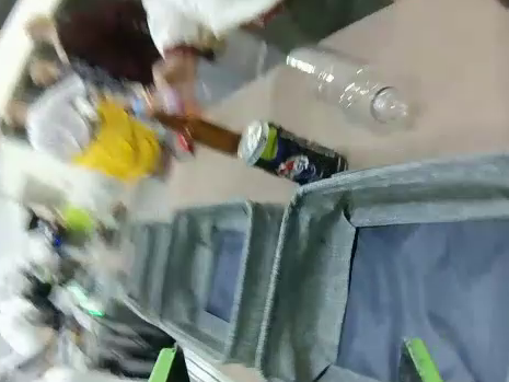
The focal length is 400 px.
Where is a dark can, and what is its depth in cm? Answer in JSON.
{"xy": [270, 147], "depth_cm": 44.6}
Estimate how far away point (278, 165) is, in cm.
46.4
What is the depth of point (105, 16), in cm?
163.6
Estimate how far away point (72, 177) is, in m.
4.814
